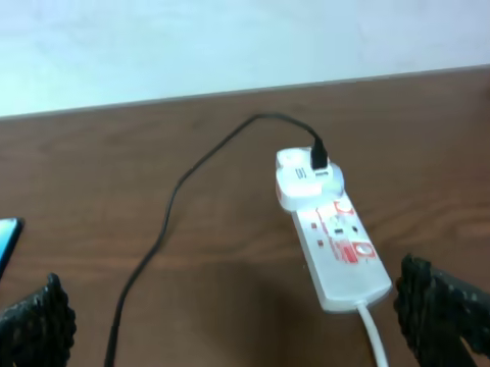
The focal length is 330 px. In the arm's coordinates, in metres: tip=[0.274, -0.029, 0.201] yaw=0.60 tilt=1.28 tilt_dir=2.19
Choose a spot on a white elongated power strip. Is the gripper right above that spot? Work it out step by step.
White elongated power strip: pixel (351, 279)
Going straight down, the gripper lands: below the image
Error right in the image: about 0.106 m
Error up in the image: about 0.118 m
Image right, in the arm's axes = (cos(yaw), sin(yaw)) = (cos(0.60), sin(0.60)) = (0.825, 0.565)
Image up, in the arm's axes = (-sin(yaw), cos(yaw)) = (-0.565, 0.825)
Move = error right * image right + error up * image up = 0.106 * (0.825, 0.565) + 0.118 * (-0.565, 0.825) = (0.021, 0.157) m
Goal = tip + move = (0.274, -0.029) + (0.021, 0.157) = (0.295, 0.128) m
Length of the move = sqrt(0.021^2 + 0.157^2) = 0.158 m
Lined up (within 0.02 m)? 0.158 >= 0.02, so no
